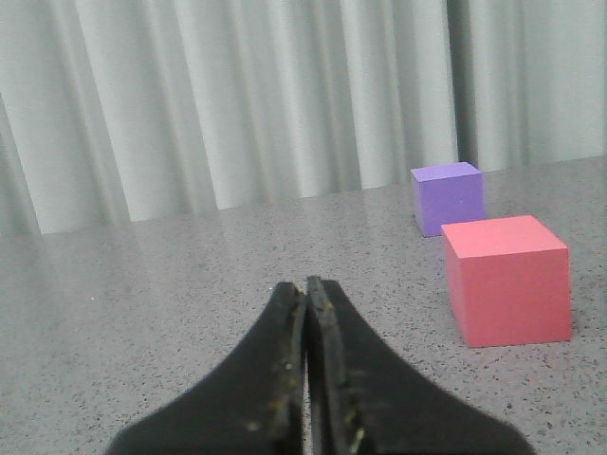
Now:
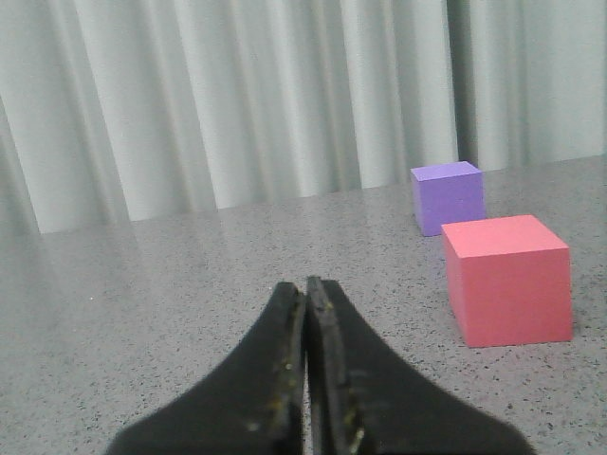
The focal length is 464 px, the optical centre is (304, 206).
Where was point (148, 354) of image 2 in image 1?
[149, 354]
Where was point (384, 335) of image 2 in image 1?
[384, 335]
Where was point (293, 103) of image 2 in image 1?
[293, 104]
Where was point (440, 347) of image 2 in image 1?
[440, 347]
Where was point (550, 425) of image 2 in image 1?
[549, 424]
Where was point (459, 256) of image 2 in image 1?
[459, 256]
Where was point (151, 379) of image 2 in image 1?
[152, 379]
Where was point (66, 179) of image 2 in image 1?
[67, 180]
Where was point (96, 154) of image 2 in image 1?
[96, 155]
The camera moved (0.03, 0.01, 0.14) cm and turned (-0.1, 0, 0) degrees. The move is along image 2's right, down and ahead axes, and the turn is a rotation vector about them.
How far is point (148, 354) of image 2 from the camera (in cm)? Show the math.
In image 1: (149, 354)
Lens distortion: small
With the camera's turn undone = (149, 354) rotated by (0.1, 0, 0) degrees = (149, 353)
Disparity in x = 149 - 148 = 1 px, too small to triangulate
Estimated depth ≈ 34.3 cm
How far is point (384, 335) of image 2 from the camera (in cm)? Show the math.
In image 1: (384, 335)
Lens distortion: small
With the camera's turn undone = (384, 335) rotated by (0.1, 0, 0) degrees = (384, 334)
Disparity in y = 334 - 335 = -1 px, too small to triangulate
Estimated depth ≈ 31.6 cm
